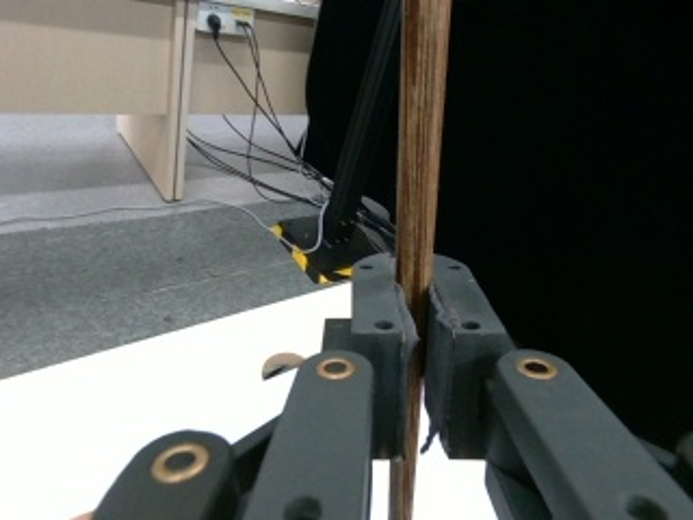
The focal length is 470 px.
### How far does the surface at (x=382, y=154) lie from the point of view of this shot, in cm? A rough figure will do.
approx. 154cm

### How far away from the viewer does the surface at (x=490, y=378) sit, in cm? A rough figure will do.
approx. 8cm

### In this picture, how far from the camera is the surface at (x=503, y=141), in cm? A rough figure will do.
approx. 120cm

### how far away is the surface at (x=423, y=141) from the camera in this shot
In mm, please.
approx. 85mm

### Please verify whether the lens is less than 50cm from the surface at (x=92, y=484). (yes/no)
yes

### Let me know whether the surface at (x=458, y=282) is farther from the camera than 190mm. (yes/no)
no

